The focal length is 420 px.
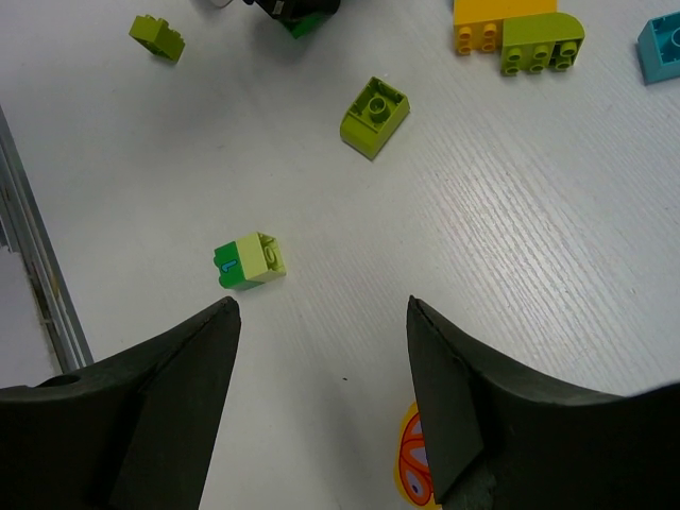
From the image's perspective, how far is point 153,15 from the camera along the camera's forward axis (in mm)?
402

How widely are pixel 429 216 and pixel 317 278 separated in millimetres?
96

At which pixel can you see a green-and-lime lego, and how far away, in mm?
(249, 261), 305 mm

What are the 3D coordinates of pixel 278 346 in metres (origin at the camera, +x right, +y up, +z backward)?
(-0.048, -0.067, -0.324)

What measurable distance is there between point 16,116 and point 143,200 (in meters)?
0.210

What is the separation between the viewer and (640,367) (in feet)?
0.825

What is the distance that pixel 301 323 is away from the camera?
1.051 feet

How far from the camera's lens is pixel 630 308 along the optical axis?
257 millimetres

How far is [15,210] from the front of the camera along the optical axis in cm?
43.7

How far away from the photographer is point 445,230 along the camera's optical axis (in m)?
0.296

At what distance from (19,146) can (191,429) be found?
48.5 cm

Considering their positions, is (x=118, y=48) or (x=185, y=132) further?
(x=118, y=48)

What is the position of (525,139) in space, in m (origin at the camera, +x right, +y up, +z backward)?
(0.128, 0.084, -0.286)

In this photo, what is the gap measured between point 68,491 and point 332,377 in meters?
0.255

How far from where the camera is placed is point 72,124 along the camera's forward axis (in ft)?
1.375

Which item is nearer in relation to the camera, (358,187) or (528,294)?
(528,294)

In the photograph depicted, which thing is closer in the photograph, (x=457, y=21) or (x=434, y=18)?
(x=457, y=21)

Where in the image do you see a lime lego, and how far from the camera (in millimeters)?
(375, 115), 298 millimeters

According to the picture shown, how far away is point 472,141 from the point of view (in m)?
0.297
